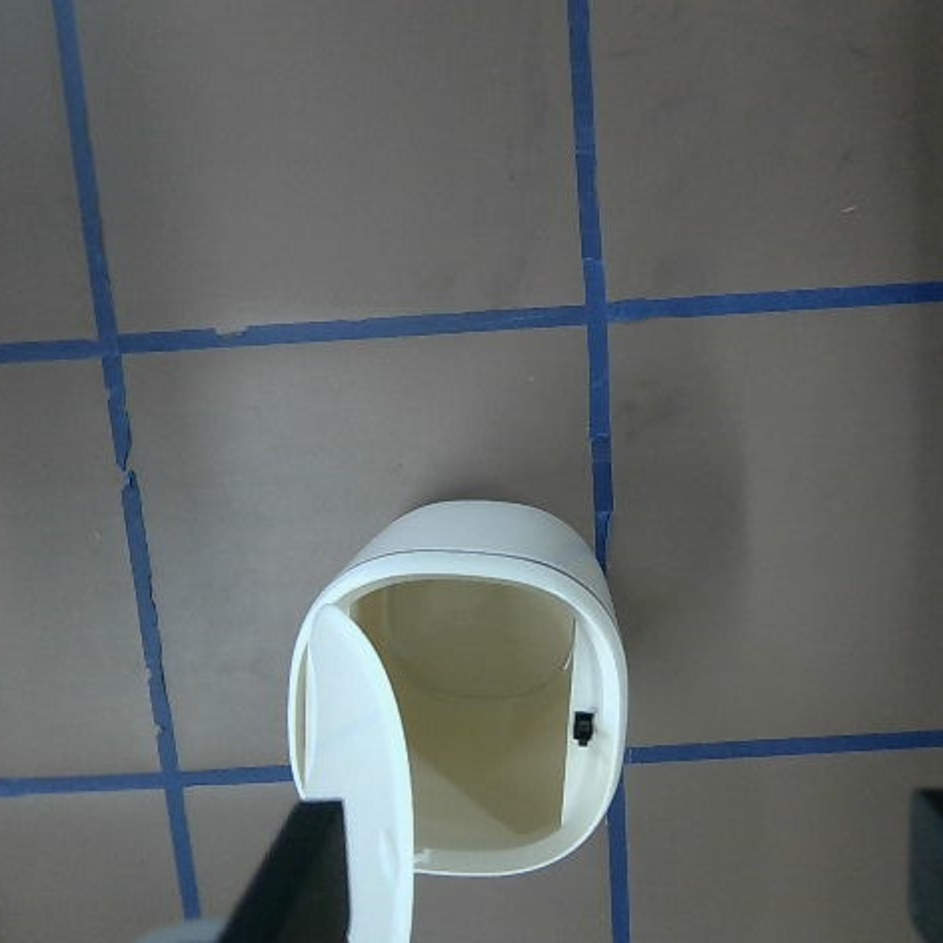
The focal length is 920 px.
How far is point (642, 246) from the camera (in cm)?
44.7
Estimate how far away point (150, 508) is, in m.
0.475
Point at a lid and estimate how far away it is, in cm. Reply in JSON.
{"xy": [346, 744], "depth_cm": 31.6}
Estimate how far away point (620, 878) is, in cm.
51.6
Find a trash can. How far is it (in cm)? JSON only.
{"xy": [458, 700], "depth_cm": 48.8}
